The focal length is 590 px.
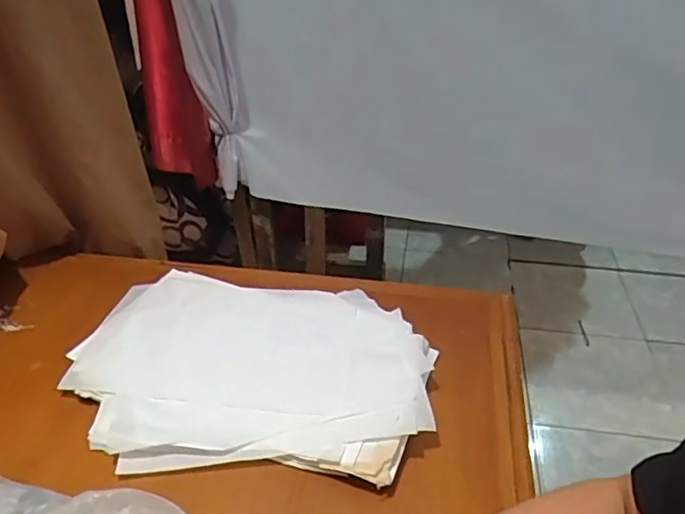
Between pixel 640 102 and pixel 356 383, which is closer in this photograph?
pixel 356 383

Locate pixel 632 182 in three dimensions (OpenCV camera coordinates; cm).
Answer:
(57.1, -14.7, 115.3)

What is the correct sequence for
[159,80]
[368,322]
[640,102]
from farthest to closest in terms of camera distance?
[159,80], [640,102], [368,322]

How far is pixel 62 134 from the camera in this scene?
2.775ft

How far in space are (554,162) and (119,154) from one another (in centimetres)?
75.2

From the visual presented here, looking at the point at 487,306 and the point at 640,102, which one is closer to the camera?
the point at 487,306

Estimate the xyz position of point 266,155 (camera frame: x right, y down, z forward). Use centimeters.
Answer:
(-14.9, -20.0, 114.9)

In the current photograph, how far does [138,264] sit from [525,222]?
76.6cm

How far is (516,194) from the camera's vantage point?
114.1 cm

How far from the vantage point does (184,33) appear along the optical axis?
1.04m

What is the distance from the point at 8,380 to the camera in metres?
0.72

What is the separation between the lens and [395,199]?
46.11 inches

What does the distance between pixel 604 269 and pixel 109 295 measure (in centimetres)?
190.1

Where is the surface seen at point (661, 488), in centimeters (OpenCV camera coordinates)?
(19.1, 13.9, 35.1)

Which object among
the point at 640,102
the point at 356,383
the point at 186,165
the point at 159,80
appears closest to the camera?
the point at 356,383

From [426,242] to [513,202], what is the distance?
1.18 meters

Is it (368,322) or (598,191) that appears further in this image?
(598,191)

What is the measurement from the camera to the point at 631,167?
3.689 feet

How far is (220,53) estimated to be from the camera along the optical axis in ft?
3.48

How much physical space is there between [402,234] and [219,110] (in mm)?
1355

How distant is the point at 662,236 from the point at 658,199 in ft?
0.35

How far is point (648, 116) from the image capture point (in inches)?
39.51

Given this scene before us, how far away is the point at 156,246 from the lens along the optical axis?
102.4 cm
